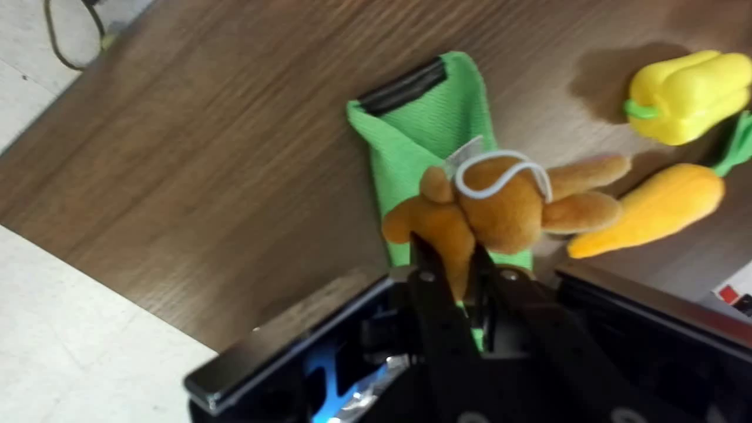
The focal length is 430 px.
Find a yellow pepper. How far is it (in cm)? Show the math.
Position in the image: (684, 97)
Opposite edges: (680, 57), (701, 136)
Span in the image = √((701 − 680)² + (136 − 57)²) = 82 px
Actual span ≈ 4.9 cm
Depth = focal length × actual span ÷ span in the image = 430 × 4.9 ÷ 82 = 25.7 cm
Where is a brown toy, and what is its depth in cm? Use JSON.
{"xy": [499, 218], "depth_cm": 15.0}
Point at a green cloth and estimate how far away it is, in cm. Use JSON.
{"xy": [457, 106], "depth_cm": 24.7}
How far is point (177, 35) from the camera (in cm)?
20.5
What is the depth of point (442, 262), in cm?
14.3
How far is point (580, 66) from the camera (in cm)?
26.7
